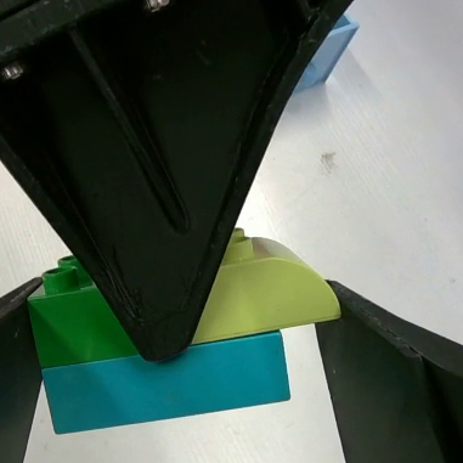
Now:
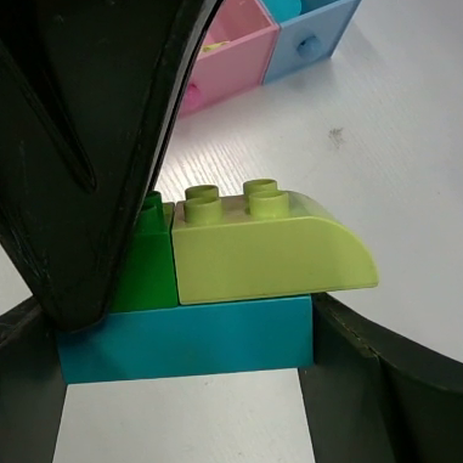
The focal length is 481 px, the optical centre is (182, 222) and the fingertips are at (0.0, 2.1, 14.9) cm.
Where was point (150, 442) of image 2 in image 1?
out of view
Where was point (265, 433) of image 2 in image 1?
[249, 455]
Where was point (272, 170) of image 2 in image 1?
[265, 192]
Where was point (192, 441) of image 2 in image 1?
[176, 461]
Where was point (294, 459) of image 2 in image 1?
out of view
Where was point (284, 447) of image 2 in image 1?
out of view
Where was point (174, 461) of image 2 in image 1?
out of view
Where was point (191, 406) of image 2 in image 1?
[177, 429]
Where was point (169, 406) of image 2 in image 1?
[155, 431]
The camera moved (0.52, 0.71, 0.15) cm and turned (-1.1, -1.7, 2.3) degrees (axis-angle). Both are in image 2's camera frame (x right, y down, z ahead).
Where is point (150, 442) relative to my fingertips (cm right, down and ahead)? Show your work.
Same point in image 1: out of view, so can't triangulate
Estimated depth: about 32.6 cm
Right of the camera = (x - centre x) * depth / focal length = (150 - 182) * 32.6 / 481 = -2.2 cm
Down from the camera = (y - centre y) * depth / focal length = (442 - 222) * 32.6 / 481 = 14.9 cm
From the fingertips = (right, down, depth) - fingertips = (-2.2, 14.9, 32.6) - (0.0, 2.1, 14.9) = (-2.2, 12.8, 17.7) cm
Is that point where the fingertips would close? no
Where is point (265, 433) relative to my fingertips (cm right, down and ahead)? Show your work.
Same point in image 1: (249, 455)
Lens distortion: small
Without the rotation = (249, 455) rotated by (1.1, 1.7, -2.3) degrees = (272, 442)
Parallax in y = 442 - 433 = 9 px, too small to triangulate
Estimated depth: about 33.1 cm
Right of the camera = (x - centre x) * depth / focal length = (265 - 182) * 33.1 / 481 = 5.7 cm
Down from the camera = (y - centre y) * depth / focal length = (433 - 222) * 33.1 / 481 = 14.5 cm
From the fingertips = (right, down, depth) - fingertips = (5.7, 14.5, 33.1) - (0.0, 2.1, 14.9) = (5.7, 12.4, 18.2) cm
Is that point where the fingertips would close? no
